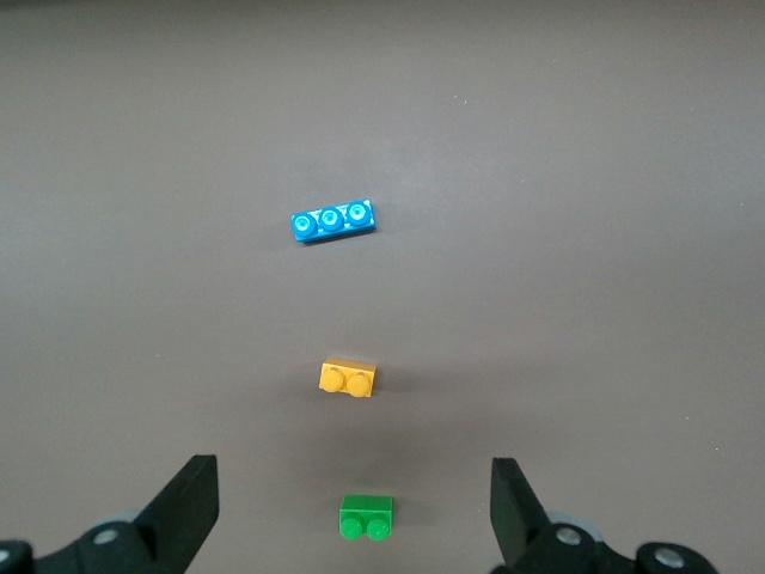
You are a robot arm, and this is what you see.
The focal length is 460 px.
Tell me how long the yellow block is, end to end. Answer in a sentence.
I'd put the yellow block at 6.0 cm.

Does the yellow block have a width larger than 2 cm?
Yes.

how long is the blue brick at (352, 218) actually, not in the image
Tell me briefly.
About 9.3 cm, I think.

Tell me the distance from the viewpoint to the green two-stud brick at (365, 514). Tell me briefly.
Maybe 55.5 cm.

Give me the width of the green two-stud brick at (365, 514), please. Tell me briefly.
6.3 cm wide.

How wide is the blue brick at (352, 218) from the gripper's point of view? Tell me briefly.
About 3.5 cm.

